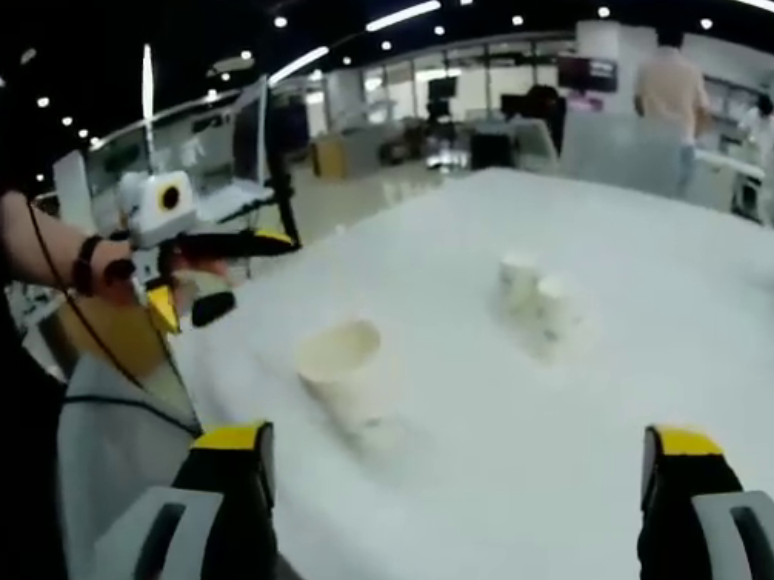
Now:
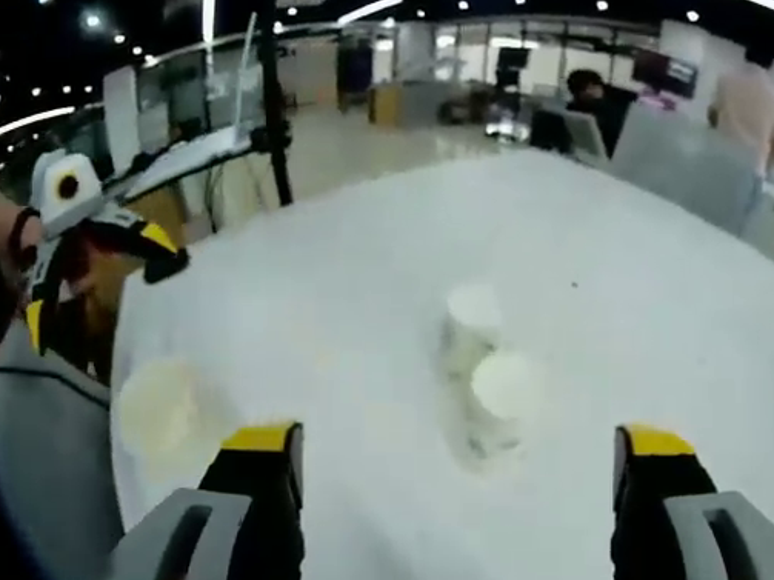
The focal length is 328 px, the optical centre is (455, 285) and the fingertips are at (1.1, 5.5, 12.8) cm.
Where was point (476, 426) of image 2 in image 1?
[546, 320]
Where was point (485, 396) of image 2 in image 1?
[551, 289]
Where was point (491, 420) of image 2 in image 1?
[559, 305]
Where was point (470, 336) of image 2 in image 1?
[524, 275]
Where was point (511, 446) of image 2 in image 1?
[574, 323]
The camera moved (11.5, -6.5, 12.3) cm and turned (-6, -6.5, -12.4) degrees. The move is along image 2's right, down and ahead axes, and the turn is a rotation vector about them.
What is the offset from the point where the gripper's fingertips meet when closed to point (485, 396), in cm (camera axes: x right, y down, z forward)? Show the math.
Same point in image 1: (551, 289)
Lens distortion: small
With the camera's turn undone = (551, 289) rotated by (6, 6.5, 12.4) degrees = (593, 280)
Parallax in y = 280 - 396 = -116 px
Pixels from centre = 280 - 285 = -5 px
Depth = (focal length * move down - pixels from centre * move ahead) / parallax = (328 * (-6.5) - (-5) * 12.3) / (-116) = (-2132 - (-61.5)) / (-116) = -2070.5 / (-116) = 17.8 cm
Right of the camera: about 1.7 cm
Down from the camera: about 6.3 cm
Offset = (right, down, depth) - fingertips = (1.7, 6.3, 17.8) - (1.1, 5.5, 12.8) = (0.6, 0.8, 5.0) cm
Between the fingers? no
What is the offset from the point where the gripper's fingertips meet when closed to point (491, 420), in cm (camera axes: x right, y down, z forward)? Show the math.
Same point in image 1: (559, 305)
Lens distortion: small
With the camera's turn undone = (559, 305) rotated by (6, 6.5, 12.4) degrees = (597, 298)
Parallax in y = 298 - 420 = -122 px
Pixels from centre = 298 - 285 = 13 px
Depth = (focal length * move down - pixels from centre * move ahead) / parallax = (328 * (-6.5) - 13 * 12.3) / (-122) = (-2132 - 159.9) / (-122) = -2291.9 / (-122) = 18.8 cm
Right of the camera: about 2.2 cm
Down from the camera: about 8.3 cm
Offset = (right, down, depth) - fingertips = (2.2, 8.3, 18.8) - (1.1, 5.5, 12.8) = (1.1, 2.8, 6.0) cm
Between the fingers? no
